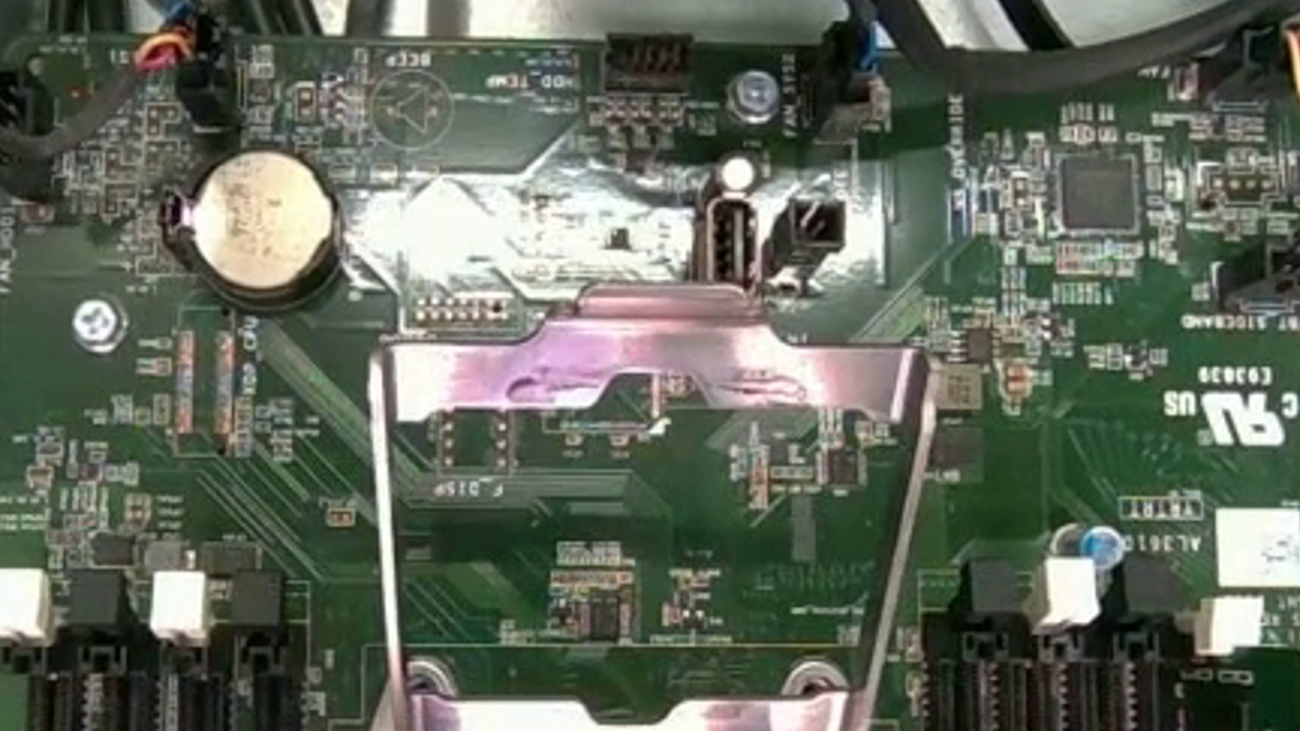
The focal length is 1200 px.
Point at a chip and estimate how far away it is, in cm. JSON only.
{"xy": [1096, 185], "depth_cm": 17.7}
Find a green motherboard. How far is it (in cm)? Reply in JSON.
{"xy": [1208, 320], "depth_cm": 17.6}
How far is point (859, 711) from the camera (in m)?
0.166
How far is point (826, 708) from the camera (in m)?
0.166
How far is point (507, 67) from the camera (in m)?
0.176
